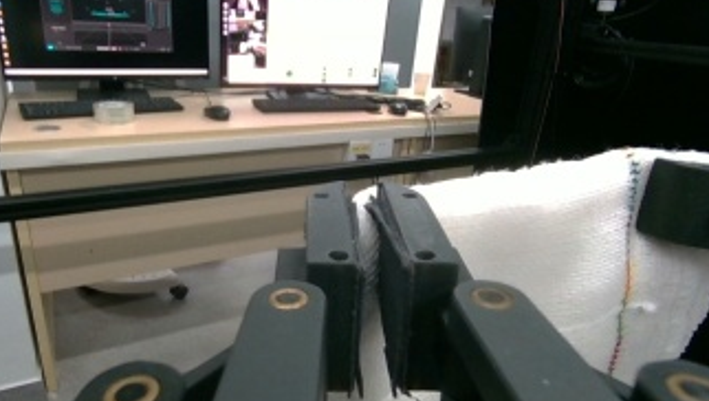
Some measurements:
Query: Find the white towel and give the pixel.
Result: (529, 239)
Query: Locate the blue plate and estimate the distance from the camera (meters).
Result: blue plate not visible
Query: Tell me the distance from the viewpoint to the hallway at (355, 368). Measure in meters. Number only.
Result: not in view
